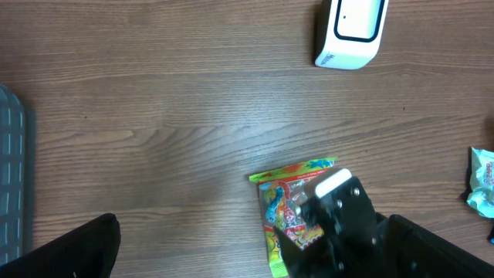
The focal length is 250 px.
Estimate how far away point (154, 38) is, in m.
0.410
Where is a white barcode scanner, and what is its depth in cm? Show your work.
Position in the image: (350, 19)
Opposite edges: (316, 31), (380, 35)
Size in pixels = sqrt((380 - 316)^2 + (35 - 31)^2) = 64 px
Real size ≈ 9.9 cm
Depth = focal length * real size / size in pixels = 250 * 9.9 / 64 = 38.7 cm
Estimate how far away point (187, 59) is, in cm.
41.5
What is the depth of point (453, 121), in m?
0.470
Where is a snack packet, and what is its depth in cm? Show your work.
Position in the image: (481, 197)
Opposite edges: (480, 150), (480, 215)
Size in pixels = 215 - 150 = 65 px
Real size ≈ 11.7 cm
Depth = focal length * real size / size in pixels = 250 * 11.7 / 65 = 45.0 cm
